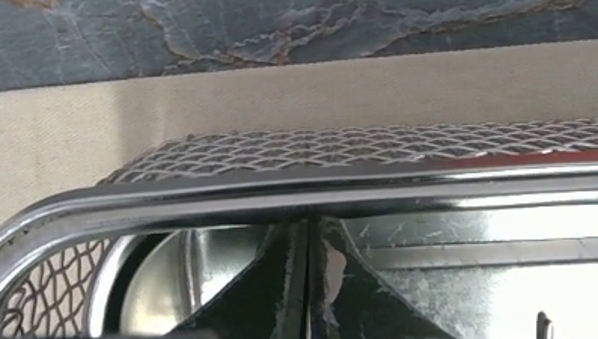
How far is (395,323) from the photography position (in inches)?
3.19

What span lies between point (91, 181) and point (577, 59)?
12.1 centimetres

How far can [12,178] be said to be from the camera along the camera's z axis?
0.163 metres

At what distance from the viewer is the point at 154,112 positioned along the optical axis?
6.22 inches

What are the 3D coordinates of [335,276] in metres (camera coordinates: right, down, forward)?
(0.005, 0.016, 0.099)

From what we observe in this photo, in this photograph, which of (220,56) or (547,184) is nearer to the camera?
(547,184)

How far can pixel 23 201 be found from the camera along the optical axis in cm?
16.4

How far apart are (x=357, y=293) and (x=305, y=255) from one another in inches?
0.73

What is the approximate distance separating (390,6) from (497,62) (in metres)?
0.029

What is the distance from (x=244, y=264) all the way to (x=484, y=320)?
0.061 m

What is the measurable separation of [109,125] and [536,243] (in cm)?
10.8

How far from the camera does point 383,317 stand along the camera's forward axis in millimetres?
84

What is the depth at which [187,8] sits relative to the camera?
15.2cm

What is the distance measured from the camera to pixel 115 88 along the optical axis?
157mm

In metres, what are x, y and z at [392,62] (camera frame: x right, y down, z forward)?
(0.022, -0.025, 0.153)

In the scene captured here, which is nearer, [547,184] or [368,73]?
[547,184]

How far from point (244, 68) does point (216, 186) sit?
57 mm

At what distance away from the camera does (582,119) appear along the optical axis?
15.3 centimetres

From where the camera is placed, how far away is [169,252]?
0.158 metres

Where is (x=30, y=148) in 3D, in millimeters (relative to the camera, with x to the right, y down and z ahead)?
(-66, -5, 161)

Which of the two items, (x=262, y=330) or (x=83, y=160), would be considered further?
(x=83, y=160)
